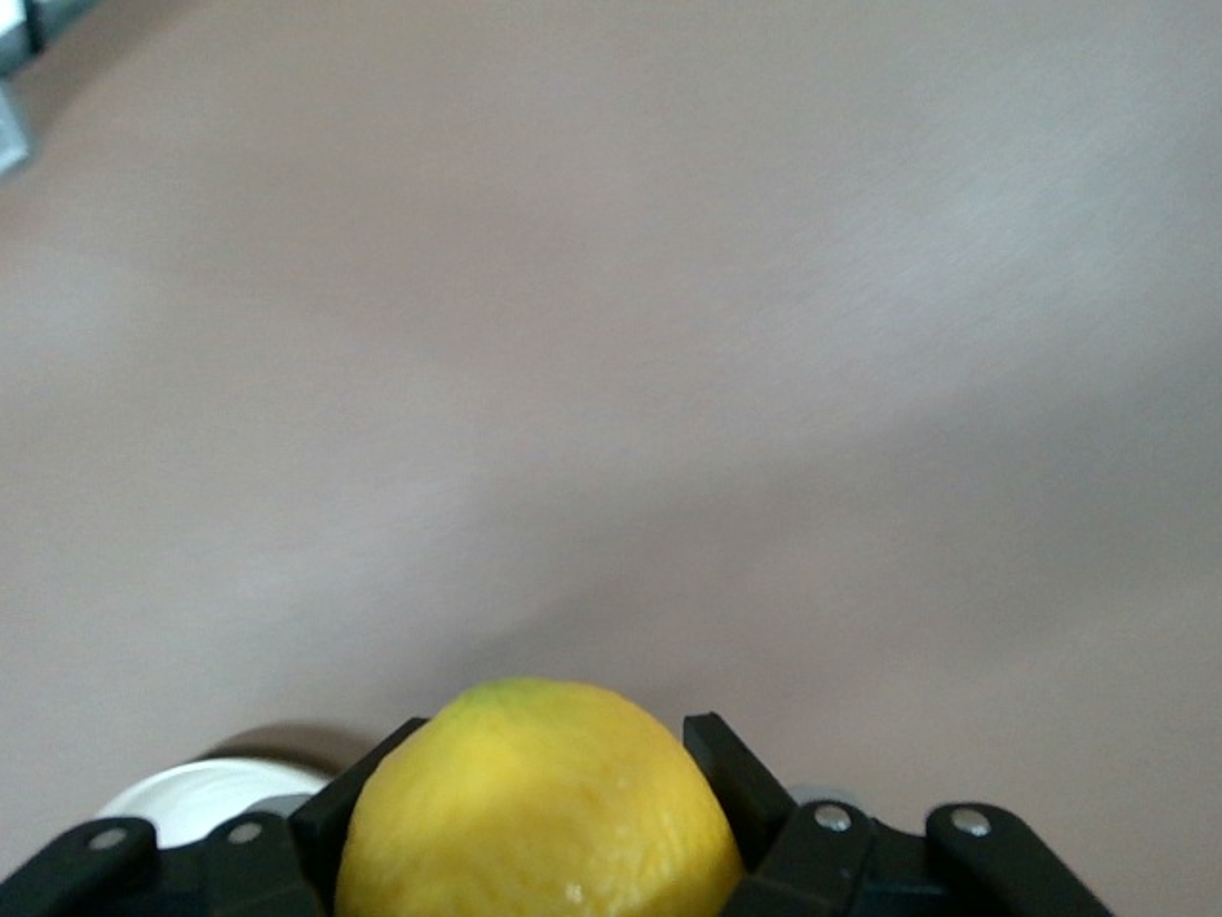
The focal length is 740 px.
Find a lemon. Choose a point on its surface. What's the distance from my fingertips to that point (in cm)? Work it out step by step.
Where the fingertips would meet: at (567, 730), depth ≈ 16.4 cm
Lemon: at (541, 801), depth ≈ 10.5 cm
Forward = object depth − fingertip depth = 10.5 − 16.4 = -5.9 cm
Right of the fingertips ≈ 0.0 cm
Down from the fingertips ≈ -1.1 cm
Straight-line distance = √(forward² + right² + down²) = √((-5.9)² + 0.0² + (-1.1)²) = 6.0 cm
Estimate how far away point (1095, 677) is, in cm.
26.6
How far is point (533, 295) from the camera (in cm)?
29.0
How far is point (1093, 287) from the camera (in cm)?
25.8
